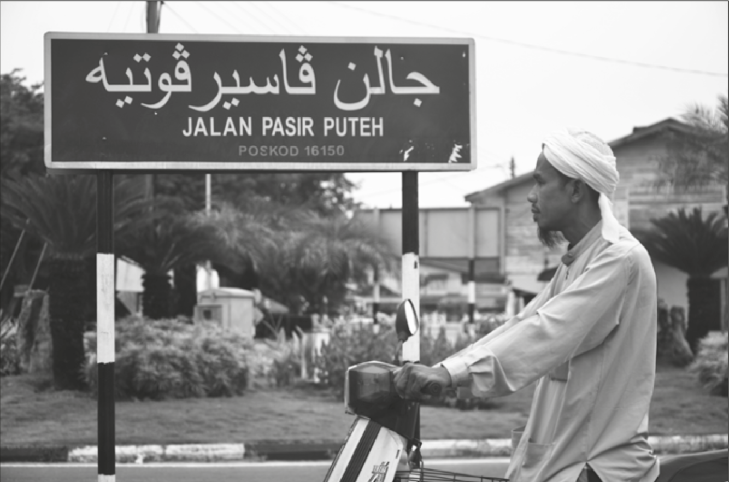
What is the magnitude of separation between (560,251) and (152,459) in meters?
18.3

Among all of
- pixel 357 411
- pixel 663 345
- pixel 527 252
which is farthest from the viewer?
pixel 527 252

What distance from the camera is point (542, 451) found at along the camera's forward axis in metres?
2.55

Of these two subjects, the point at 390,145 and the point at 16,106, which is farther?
the point at 16,106

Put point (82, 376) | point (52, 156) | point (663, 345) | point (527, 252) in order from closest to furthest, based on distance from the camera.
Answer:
point (52, 156), point (82, 376), point (663, 345), point (527, 252)

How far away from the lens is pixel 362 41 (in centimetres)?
537

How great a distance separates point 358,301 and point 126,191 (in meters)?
50.6

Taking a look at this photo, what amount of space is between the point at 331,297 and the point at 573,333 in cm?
3432

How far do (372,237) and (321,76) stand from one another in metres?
30.1

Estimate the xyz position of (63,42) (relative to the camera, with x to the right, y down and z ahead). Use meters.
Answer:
(-1.60, -1.05, 5.23)

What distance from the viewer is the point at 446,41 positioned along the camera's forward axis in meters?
5.43

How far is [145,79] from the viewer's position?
5273mm

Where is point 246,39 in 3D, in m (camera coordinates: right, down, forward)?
(-0.64, -1.10, 5.40)

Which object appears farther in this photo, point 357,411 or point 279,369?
point 279,369

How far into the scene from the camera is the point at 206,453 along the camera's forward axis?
30.9 ft

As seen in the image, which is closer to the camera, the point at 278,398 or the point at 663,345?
the point at 278,398

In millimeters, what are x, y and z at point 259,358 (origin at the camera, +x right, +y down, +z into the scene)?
(-1550, 1728, 14570)

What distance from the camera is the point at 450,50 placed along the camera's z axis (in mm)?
5430

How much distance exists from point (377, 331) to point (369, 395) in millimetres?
12625

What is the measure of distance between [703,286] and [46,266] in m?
12.9

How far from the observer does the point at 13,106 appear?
1497cm

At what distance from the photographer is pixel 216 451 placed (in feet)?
31.0

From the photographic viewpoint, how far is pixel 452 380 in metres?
2.27
